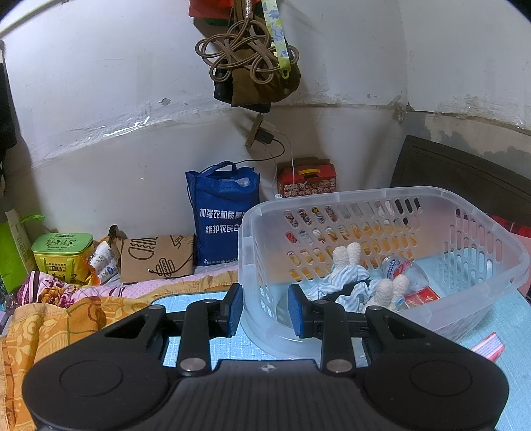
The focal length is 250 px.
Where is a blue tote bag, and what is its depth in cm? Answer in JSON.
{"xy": [222, 196], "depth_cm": 84.9}
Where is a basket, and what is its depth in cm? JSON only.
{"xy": [473, 262], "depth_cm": 22.0}
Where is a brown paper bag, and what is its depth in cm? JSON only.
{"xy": [157, 258], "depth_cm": 91.8}
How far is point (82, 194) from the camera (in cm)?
77.9
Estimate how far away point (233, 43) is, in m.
0.56
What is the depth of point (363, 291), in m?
0.24
